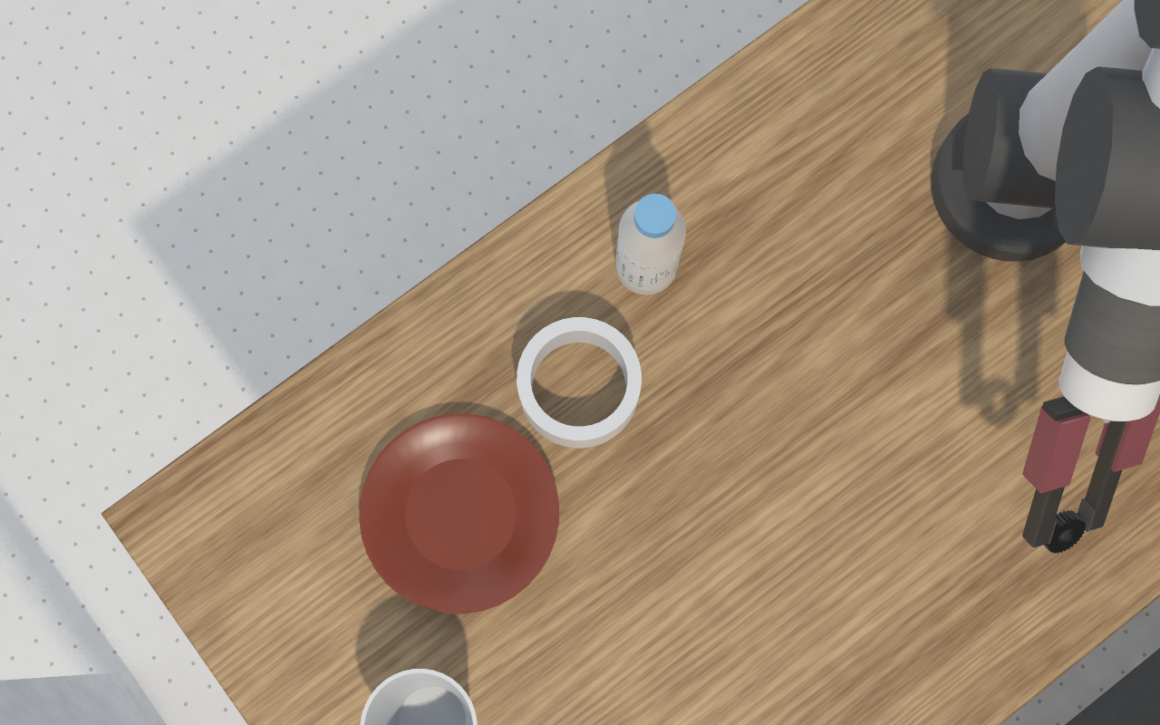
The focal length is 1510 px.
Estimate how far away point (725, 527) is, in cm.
120.6
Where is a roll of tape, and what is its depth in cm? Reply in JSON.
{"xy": [571, 335], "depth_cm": 120.3}
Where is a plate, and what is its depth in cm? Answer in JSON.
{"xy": [459, 513], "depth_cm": 120.4}
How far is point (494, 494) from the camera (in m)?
1.207
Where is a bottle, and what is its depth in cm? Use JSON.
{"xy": [650, 245], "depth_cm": 111.8}
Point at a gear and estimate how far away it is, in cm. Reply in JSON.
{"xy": [1066, 531], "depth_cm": 102.7}
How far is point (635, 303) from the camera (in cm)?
123.9
